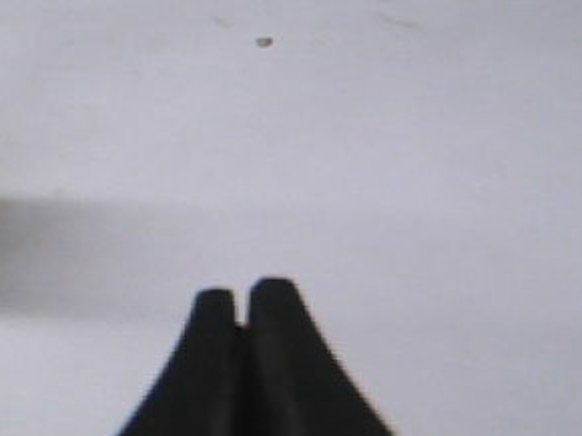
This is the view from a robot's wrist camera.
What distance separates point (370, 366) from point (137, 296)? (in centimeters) 8 centimeters
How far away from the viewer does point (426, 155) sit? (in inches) Roughly 17 inches from the viewpoint.
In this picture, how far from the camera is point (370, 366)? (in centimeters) Looks like 33 centimeters.
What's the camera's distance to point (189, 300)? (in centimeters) Roughly 35 centimeters from the viewpoint.
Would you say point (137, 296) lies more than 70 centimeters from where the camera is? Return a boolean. false
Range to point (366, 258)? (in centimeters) Approximately 37 centimeters.
